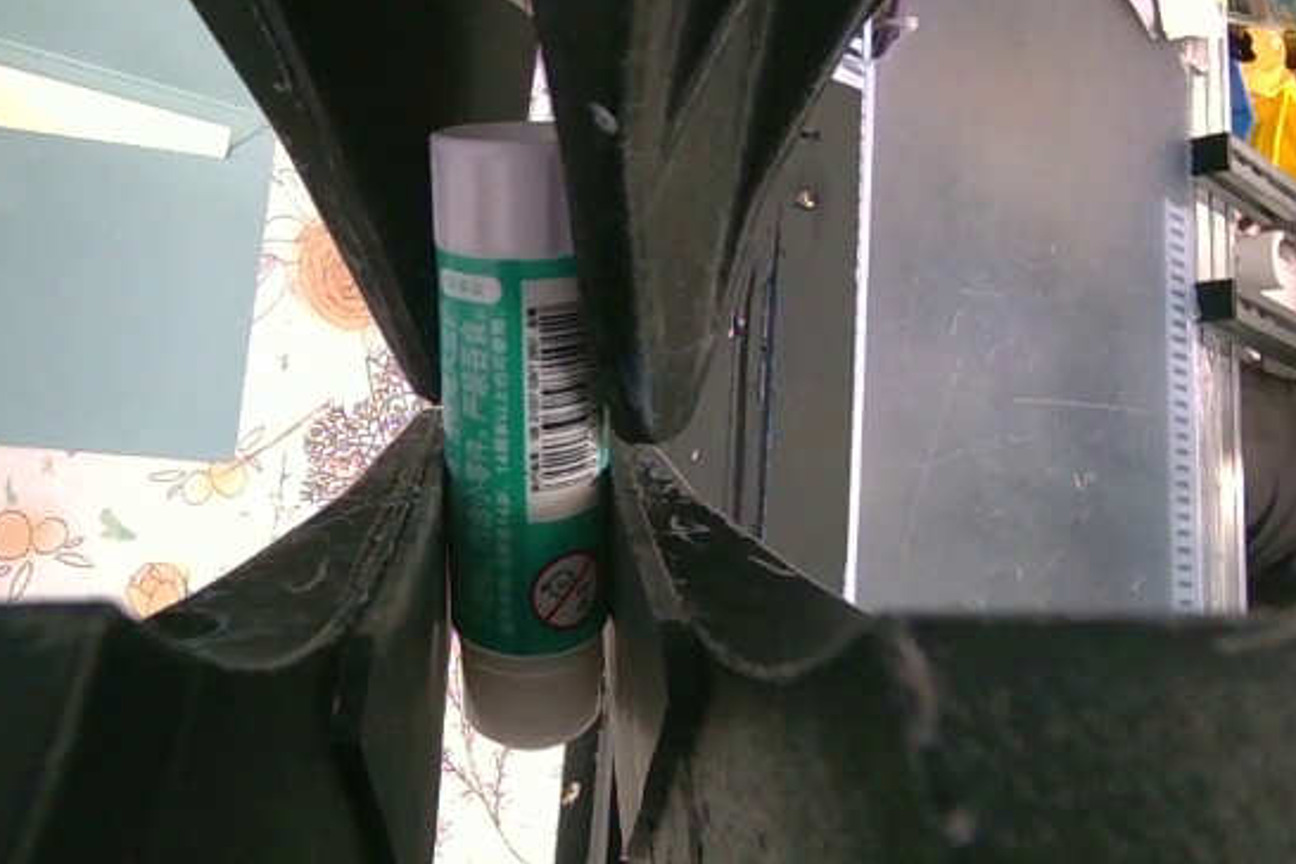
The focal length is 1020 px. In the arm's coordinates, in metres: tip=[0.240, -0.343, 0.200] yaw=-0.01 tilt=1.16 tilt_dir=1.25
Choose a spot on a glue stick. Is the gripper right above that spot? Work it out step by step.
Glue stick: at (521, 416)
Where the gripper would land: (166, 467)
Error right in the image ≈ -0.024 m (measured parallel to the ground, though from here the point appears right of the landing spot)
Error up in the image ≈ 0.000 m
Image right, in the arm's axes = (cos(yaw), sin(yaw)) = (cos(-0.01), sin(-0.01)) = (1.000, -0.010)
Image up, in the arm's axes = (-sin(yaw), cos(yaw)) = (0.010, 1.000)
Move = error right · image right + error up · image up = -0.024 · (1.000, -0.010) + 0.000 · (0.010, 1.000) = (-0.024, 0.000) m
Target = tip + move = (0.240, -0.343) + (-0.024, 0.000) = (0.216, -0.343) m
Length of the move = √((-0.024)² + 0.000²) = 0.024 m
Lined up (within 0.02 m)? 0.024 ≥ 0.02, so no
